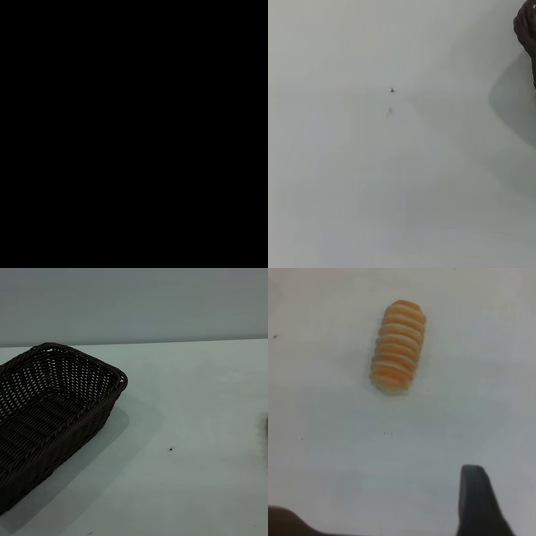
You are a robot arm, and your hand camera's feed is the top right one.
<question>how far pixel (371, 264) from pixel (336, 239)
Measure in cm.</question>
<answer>about 3.6 cm</answer>
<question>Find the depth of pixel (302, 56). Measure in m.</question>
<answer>about 0.578 m</answer>
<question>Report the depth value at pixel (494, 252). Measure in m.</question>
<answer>about 0.449 m</answer>
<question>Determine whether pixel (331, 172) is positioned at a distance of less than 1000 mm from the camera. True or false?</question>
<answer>true</answer>
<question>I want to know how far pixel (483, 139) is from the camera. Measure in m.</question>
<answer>about 0.509 m</answer>
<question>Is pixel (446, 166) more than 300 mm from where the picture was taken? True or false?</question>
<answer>true</answer>
